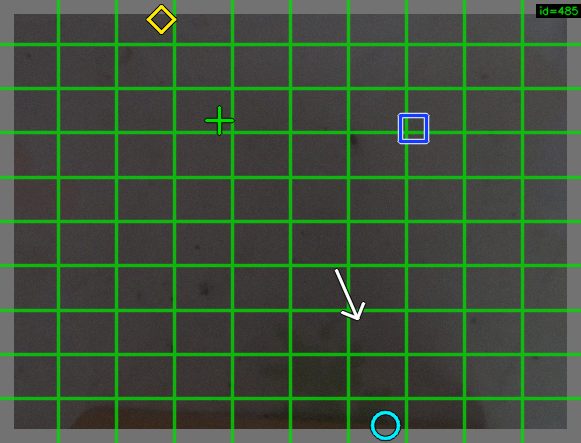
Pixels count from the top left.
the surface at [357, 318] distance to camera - 100 mm
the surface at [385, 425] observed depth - 101 mm
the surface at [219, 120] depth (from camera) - 95 mm
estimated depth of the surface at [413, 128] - 95 mm
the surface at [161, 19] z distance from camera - 93 mm
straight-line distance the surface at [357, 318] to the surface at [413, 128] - 32 mm
